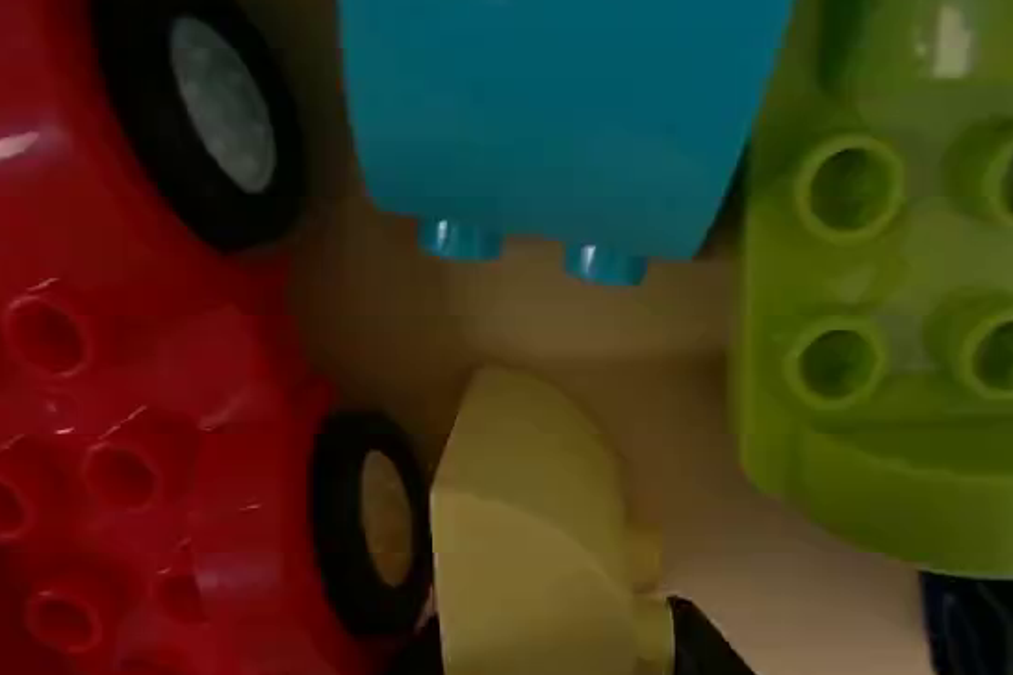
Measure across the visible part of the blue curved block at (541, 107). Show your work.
True size ≈ 3.2 cm
Opposite edges: (347, 107), (756, 107)
Size in the image = 756 - 347 = 409 px
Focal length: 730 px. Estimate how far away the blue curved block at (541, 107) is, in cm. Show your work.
Depth = focal length × true size / size in the image = 730 × 3.2 / 409 = 5.7 cm
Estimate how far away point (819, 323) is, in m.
0.067
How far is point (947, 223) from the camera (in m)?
0.065
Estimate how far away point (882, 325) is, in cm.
6.8
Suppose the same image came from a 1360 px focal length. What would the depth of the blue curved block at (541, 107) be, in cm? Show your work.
Depth = focal length × true size / size in the image = 1360 × 3.2 / 409 = 10.6 cm
